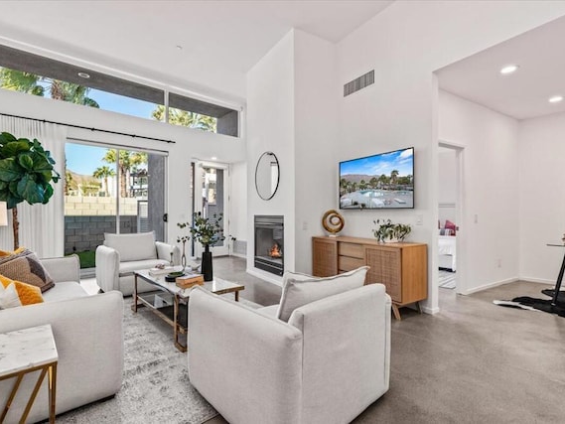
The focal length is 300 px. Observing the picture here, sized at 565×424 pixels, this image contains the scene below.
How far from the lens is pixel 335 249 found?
13.5ft

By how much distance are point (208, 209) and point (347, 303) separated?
246 inches

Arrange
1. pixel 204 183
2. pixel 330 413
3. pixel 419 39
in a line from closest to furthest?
1. pixel 330 413
2. pixel 419 39
3. pixel 204 183

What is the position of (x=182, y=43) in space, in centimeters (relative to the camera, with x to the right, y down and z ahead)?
(-159, -267, 477)

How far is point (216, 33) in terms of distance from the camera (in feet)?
14.9

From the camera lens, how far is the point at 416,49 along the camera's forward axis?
3631 mm

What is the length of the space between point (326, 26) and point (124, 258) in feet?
14.5

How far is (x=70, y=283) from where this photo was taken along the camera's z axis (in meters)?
3.02

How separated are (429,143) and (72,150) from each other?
5433 millimetres

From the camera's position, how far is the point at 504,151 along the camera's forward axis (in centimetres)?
494

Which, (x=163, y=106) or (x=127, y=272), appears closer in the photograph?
(x=127, y=272)

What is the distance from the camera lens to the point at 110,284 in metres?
3.71

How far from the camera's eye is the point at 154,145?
18.7ft

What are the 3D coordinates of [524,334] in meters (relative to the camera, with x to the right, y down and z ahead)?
(2.31, 1.17, 2.90)

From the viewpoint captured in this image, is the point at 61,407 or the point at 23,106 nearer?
the point at 61,407

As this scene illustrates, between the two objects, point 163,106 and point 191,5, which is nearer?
point 191,5

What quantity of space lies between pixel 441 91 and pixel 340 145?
1512 mm

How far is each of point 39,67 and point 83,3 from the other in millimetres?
1609

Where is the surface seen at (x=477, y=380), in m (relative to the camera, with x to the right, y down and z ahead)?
(1.33, 1.16, 2.08)

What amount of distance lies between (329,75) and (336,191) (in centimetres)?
182

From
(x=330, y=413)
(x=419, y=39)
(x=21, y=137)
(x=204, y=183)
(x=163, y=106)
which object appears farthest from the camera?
(x=204, y=183)

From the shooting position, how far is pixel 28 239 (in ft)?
14.4

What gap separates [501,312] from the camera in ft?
11.5
